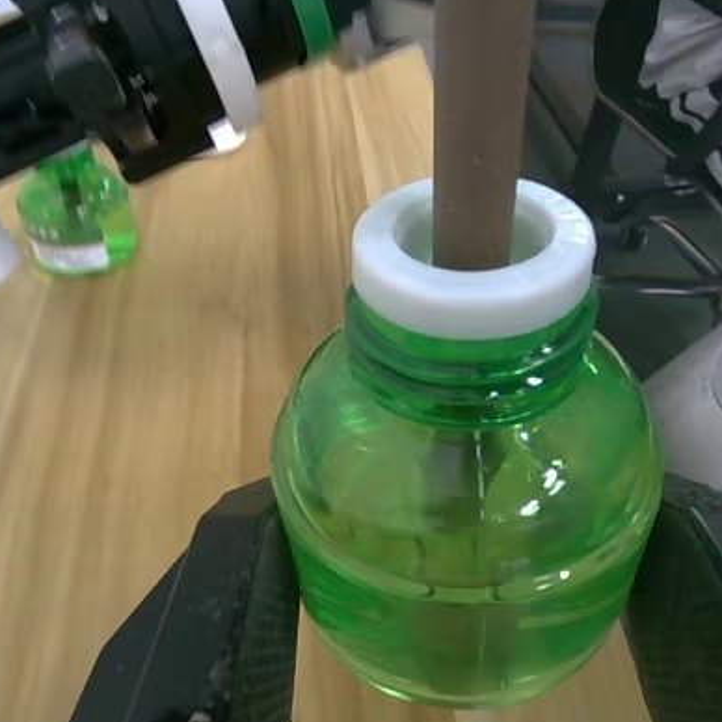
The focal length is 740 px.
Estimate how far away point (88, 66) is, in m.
0.154
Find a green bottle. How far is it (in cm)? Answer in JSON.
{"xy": [467, 466], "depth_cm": 6.9}
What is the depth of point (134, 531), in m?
0.224
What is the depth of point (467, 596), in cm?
7.1
